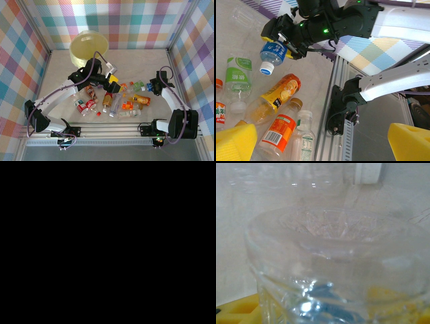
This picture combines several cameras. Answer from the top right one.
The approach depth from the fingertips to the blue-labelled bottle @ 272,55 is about 10.2 in.
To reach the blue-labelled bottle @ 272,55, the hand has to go left.
